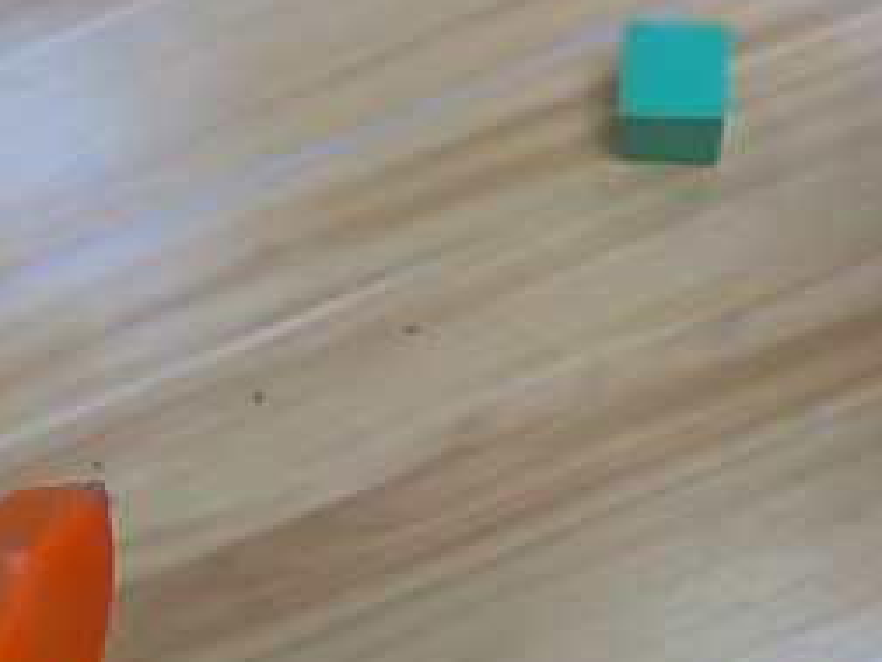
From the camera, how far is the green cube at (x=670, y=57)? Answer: 20.6 inches.
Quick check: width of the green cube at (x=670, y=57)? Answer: 1.6 inches.
